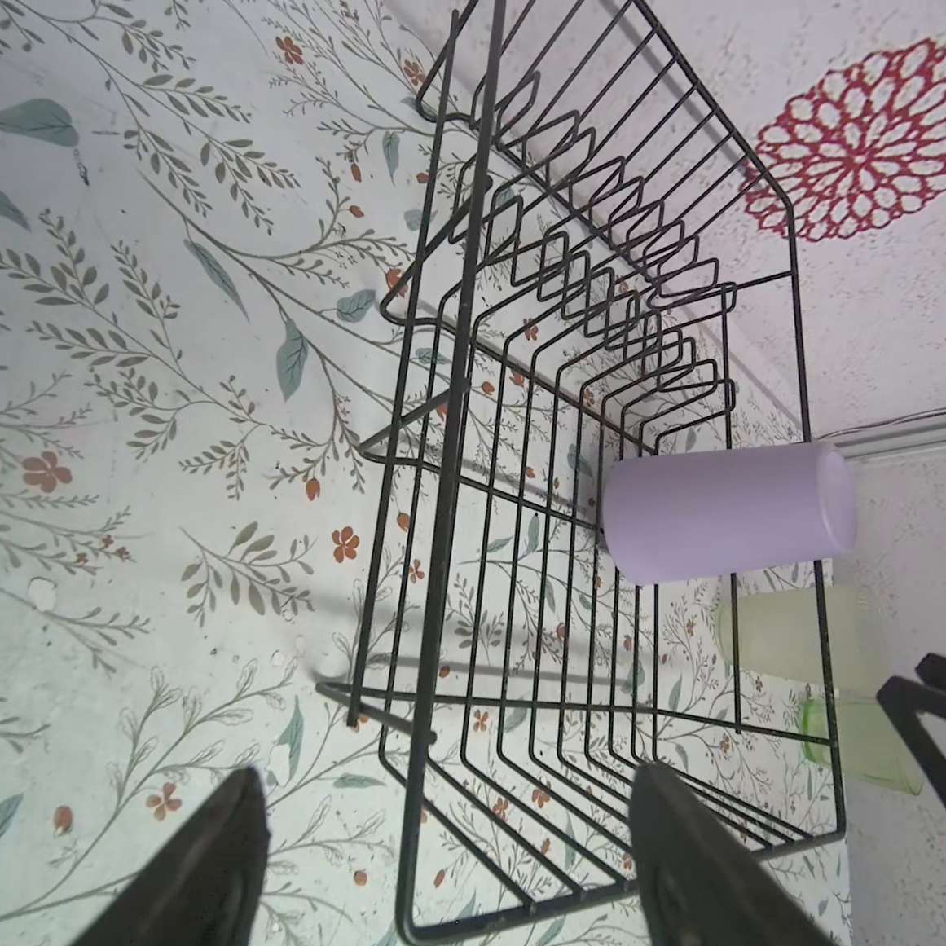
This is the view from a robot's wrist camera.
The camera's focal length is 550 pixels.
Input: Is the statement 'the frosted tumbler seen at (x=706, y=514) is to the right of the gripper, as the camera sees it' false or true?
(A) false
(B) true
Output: B
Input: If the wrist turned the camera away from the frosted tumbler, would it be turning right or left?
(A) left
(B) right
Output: A
